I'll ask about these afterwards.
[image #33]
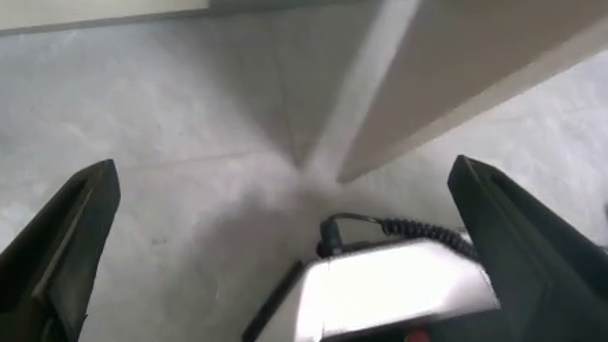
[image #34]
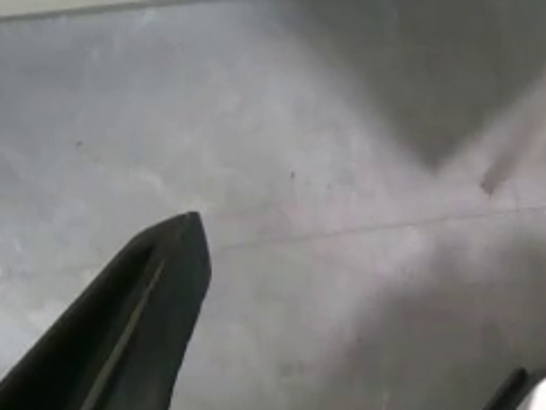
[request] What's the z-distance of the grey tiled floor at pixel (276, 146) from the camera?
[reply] That's 82.3 cm.
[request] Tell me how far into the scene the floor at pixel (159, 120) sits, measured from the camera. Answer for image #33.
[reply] Maybe 79.2 cm.
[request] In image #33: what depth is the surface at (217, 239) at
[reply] About 77.2 cm.
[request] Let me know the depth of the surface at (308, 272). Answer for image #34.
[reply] 79.0 cm or so.
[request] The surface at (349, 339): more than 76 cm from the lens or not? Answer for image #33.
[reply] no
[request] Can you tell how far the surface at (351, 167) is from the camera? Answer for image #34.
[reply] 80.8 cm from the camera.
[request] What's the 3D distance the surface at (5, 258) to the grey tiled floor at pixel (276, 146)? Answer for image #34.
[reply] It's about 29.8 cm.
